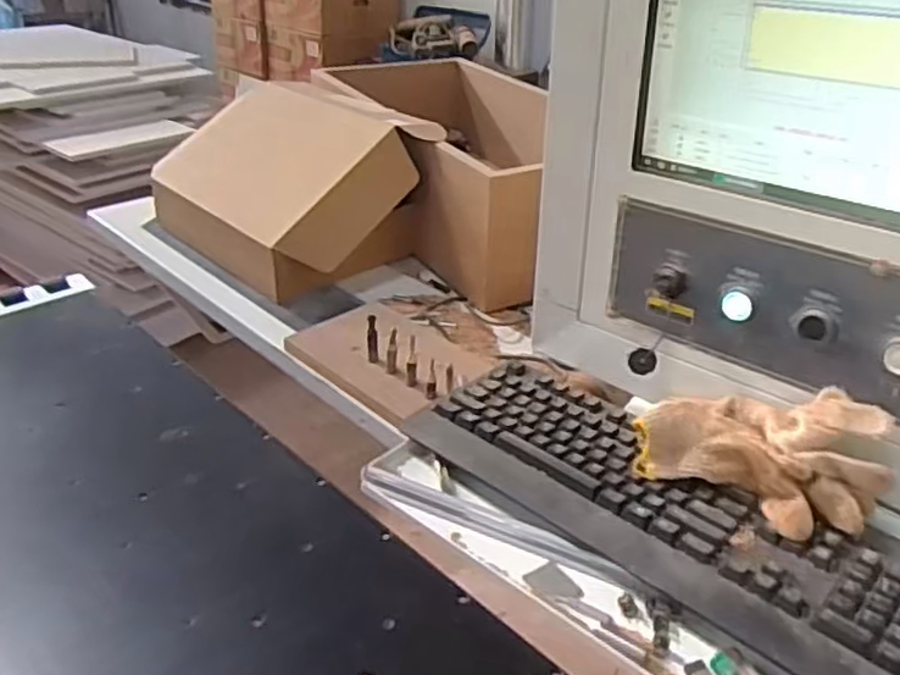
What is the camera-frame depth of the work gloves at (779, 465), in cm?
63.9
